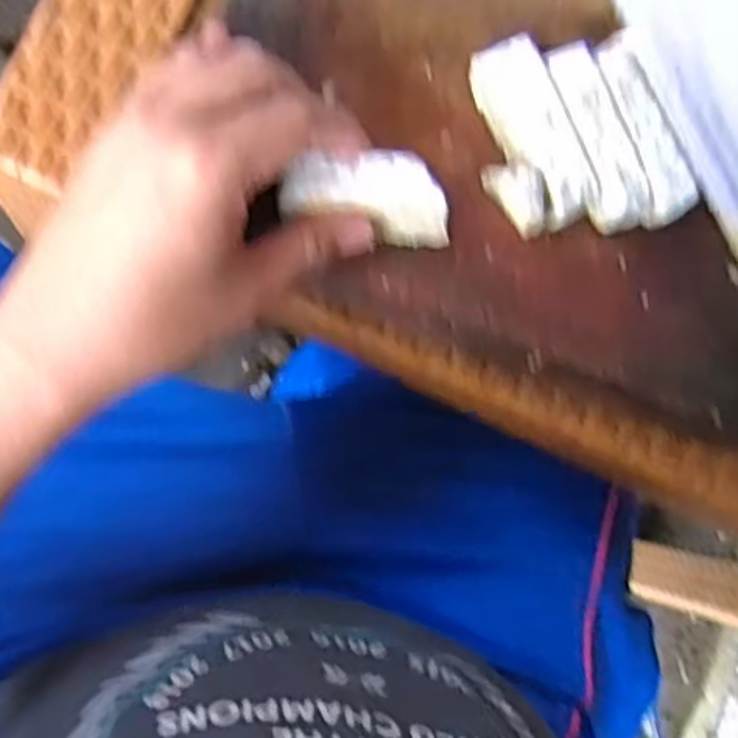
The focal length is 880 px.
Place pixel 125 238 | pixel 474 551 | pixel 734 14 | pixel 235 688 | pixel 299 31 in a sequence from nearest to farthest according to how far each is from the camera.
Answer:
pixel 734 14 → pixel 125 238 → pixel 235 688 → pixel 299 31 → pixel 474 551

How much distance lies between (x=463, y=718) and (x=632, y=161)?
0.798 ft

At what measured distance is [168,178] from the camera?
0.30m

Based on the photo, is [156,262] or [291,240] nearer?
[156,262]

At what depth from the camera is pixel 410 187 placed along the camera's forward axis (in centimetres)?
35.9

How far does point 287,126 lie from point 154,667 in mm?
225

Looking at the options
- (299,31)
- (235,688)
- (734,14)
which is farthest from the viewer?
(299,31)

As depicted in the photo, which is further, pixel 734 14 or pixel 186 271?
pixel 186 271

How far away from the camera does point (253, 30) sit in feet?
1.25

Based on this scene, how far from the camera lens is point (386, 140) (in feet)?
1.31

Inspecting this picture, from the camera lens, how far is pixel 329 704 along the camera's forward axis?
1.100 ft

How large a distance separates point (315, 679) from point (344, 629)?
0.04 metres

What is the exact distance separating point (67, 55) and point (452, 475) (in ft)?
1.01

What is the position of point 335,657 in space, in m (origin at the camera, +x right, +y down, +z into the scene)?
(-0.015, 0.122, 0.369)

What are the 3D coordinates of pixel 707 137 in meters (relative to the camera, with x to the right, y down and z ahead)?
(0.109, -0.075, 0.303)

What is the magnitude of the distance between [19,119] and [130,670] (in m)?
0.25

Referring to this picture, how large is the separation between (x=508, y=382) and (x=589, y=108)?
126mm

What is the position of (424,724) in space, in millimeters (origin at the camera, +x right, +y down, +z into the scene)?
(21, 138, 343)

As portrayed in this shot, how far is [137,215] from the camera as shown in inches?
11.84

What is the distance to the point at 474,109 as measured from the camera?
15.99 inches

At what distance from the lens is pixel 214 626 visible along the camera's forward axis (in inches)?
15.23

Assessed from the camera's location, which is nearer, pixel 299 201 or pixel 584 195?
pixel 299 201

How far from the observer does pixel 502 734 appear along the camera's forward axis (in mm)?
358
